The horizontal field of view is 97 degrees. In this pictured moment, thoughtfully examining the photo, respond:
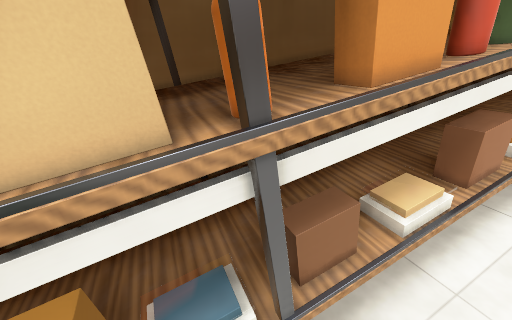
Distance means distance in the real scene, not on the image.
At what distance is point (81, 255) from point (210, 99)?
40.8 cm

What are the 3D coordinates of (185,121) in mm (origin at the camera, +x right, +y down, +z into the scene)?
(-130, -71, 419)

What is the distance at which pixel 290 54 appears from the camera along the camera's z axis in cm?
112.8

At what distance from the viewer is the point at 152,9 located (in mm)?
829

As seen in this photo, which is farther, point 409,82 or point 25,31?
point 409,82

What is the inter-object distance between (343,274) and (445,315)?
0.514 meters

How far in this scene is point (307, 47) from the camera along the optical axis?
45.48 inches

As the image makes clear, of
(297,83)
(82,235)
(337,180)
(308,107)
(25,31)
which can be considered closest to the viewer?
(25,31)

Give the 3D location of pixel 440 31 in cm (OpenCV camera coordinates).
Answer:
(37.7, -26.2, 46.3)

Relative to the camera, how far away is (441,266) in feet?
3.053

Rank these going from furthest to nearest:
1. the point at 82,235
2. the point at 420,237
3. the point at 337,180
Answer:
the point at 337,180
the point at 420,237
the point at 82,235

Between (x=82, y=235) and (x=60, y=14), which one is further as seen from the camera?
(x=82, y=235)

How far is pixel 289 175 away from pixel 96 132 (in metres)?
0.286

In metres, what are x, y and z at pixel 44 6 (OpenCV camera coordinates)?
(-0.205, -0.149, 0.219)

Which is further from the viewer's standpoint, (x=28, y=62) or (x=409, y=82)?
(x=409, y=82)

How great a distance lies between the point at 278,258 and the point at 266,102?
28.9 cm

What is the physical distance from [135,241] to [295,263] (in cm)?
38.5

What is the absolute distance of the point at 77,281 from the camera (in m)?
0.701

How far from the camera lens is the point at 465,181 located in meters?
0.805

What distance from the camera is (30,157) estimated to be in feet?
0.840

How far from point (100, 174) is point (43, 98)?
0.105 m

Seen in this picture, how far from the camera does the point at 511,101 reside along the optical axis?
57.44 inches

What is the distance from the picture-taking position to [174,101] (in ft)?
2.035
